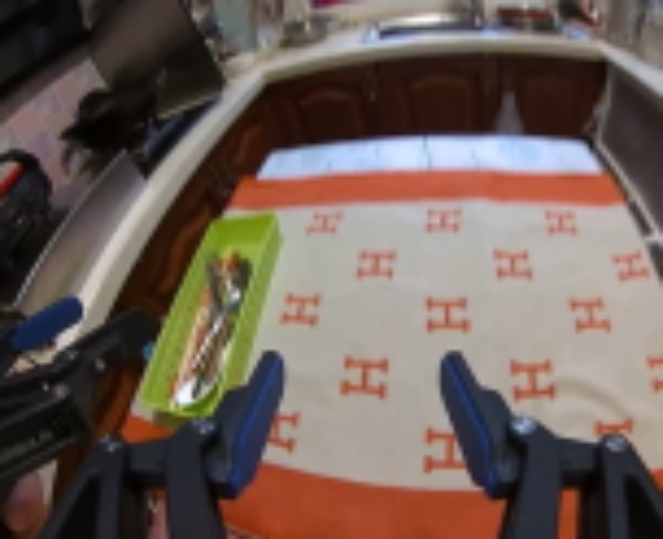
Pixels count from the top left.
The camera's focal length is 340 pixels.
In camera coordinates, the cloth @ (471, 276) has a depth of 37.8 centimeters.
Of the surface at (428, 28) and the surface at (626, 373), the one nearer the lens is the surface at (626, 373).
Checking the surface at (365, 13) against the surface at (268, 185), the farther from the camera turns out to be the surface at (365, 13).
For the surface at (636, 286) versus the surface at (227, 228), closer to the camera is the surface at (636, 286).
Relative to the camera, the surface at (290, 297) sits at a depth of 43.3 centimeters.
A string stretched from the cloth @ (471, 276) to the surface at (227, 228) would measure 36.7 centimeters.
